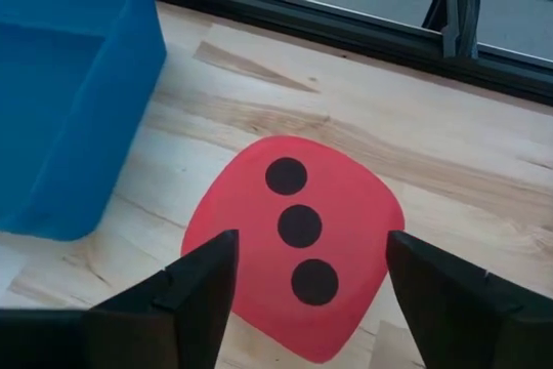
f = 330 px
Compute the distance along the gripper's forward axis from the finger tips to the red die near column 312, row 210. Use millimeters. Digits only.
21
